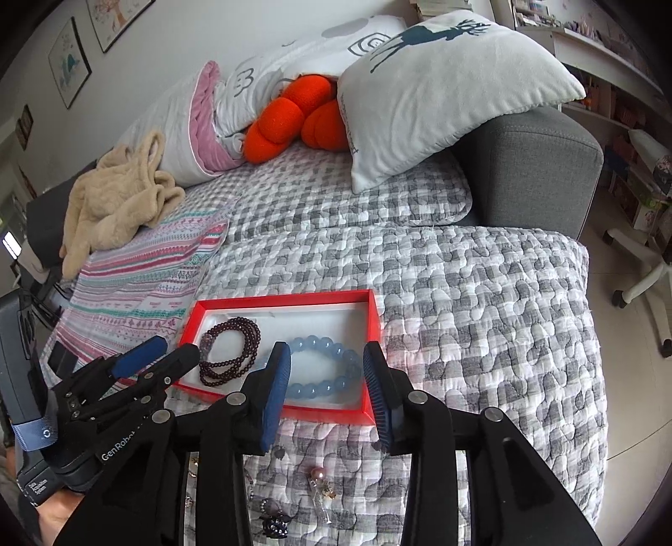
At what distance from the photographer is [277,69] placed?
22.31 inches

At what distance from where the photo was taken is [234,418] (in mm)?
69

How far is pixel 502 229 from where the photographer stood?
0.269 m

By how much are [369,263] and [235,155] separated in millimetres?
683

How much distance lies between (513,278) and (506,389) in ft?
0.382

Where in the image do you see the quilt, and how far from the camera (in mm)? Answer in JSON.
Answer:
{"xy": [483, 315], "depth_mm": 207}

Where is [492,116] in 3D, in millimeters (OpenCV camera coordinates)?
(200, -203, 216)

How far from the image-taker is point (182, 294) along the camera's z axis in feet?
1.406

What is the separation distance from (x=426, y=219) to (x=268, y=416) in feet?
1.115

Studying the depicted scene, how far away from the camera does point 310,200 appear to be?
441mm

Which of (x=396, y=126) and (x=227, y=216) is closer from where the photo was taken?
(x=396, y=126)

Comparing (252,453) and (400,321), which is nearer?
(252,453)

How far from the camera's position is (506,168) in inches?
9.22

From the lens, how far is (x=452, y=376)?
0.603ft

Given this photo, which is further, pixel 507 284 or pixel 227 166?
pixel 227 166

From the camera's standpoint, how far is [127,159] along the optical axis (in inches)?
30.35

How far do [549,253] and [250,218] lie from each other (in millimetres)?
485

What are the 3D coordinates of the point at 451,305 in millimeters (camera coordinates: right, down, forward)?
(116, 21, 224)
